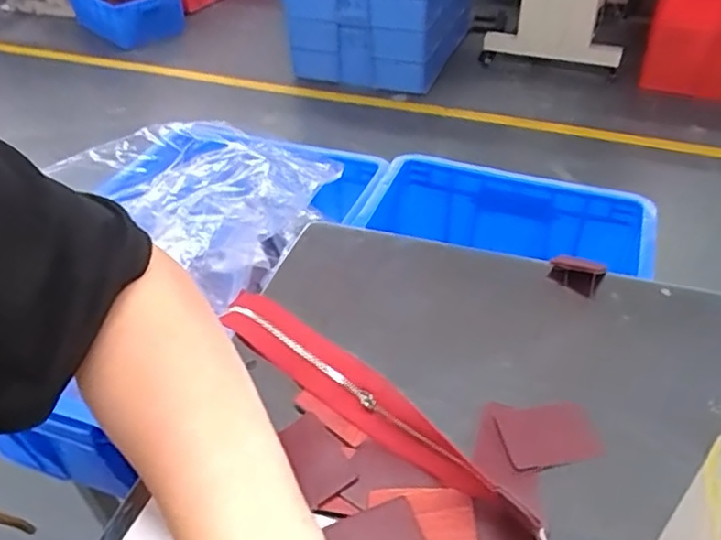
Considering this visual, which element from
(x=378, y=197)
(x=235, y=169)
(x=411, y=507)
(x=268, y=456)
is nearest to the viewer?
(x=268, y=456)

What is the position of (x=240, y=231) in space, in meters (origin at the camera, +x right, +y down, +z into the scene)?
(-0.138, -0.045, 0.722)

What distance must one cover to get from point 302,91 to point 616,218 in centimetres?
199.1

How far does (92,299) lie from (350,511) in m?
0.16

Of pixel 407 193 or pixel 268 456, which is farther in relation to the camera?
pixel 407 193

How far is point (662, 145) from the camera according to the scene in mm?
2442

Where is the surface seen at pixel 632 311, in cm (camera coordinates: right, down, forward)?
(18.4, 2.8, 41.1)

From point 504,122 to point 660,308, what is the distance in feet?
7.14

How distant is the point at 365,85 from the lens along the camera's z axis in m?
2.62

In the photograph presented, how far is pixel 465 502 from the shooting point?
30.7 cm

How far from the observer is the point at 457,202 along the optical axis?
940mm

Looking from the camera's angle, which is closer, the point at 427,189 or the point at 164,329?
the point at 164,329

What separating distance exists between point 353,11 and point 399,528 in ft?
8.07

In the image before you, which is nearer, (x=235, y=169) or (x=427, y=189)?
(x=235, y=169)

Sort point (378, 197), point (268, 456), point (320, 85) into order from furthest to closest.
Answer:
point (320, 85)
point (378, 197)
point (268, 456)

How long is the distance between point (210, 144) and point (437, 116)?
1.79 meters

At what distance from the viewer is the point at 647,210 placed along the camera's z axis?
836mm

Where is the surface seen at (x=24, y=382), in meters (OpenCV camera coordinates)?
(-0.140, 0.047, 0.266)

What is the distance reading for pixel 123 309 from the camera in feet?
0.96

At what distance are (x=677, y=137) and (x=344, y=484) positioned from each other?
8.612 ft

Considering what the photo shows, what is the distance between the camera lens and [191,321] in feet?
0.99

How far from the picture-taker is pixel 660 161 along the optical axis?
83.38 inches

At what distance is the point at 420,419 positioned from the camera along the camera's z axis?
0.32 metres
